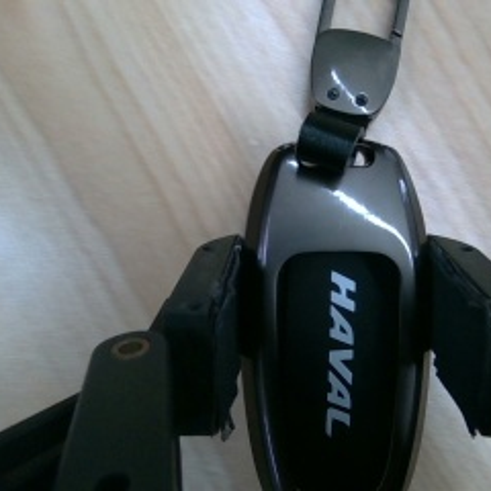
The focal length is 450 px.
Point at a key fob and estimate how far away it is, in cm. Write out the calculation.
Location: (334, 361)
Edges: (246, 315), (416, 315)
Apparent size = 416 − 246 = 170 px
Actual size ≈ 3.2 cm
Depth = focal length × actual size ÷ apparent size = 450 × 3.2 ÷ 170 = 8.5 cm
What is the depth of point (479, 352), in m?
0.07
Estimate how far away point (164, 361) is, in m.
0.06
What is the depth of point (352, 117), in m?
0.09
